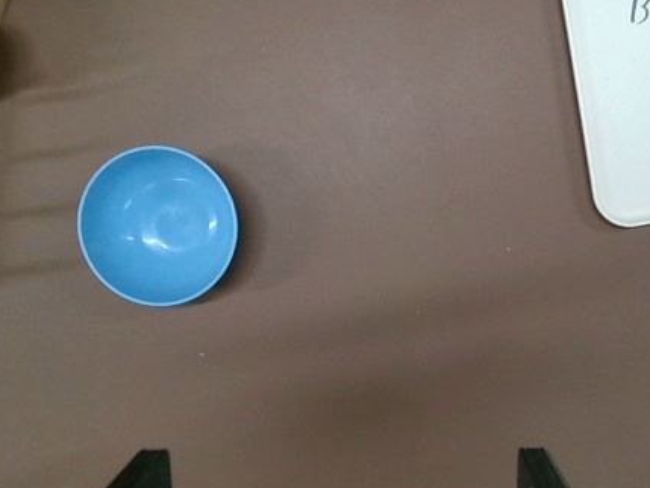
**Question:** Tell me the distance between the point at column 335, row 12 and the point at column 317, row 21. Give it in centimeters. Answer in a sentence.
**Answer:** Measured in 3D, the distance from the point at column 335, row 12 to the point at column 317, row 21 is 1.8 centimeters.

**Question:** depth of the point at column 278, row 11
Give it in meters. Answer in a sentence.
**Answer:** The estimated depth of the point at column 278, row 11 from the camera is 0.528 meters.

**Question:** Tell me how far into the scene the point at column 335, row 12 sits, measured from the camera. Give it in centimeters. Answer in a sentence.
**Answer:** The point at column 335, row 12 has a depth from the camera of 52.2 centimeters.

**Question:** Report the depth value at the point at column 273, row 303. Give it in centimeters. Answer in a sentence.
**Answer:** Relative to the camera, the point at column 273, row 303 sits at a depth of 54.9 centimeters.

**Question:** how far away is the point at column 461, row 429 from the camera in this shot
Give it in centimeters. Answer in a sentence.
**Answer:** From the viewpoint of this photo, the point at column 461, row 429 is 54.0 centimeters away.

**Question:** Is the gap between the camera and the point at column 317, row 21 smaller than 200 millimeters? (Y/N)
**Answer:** N.

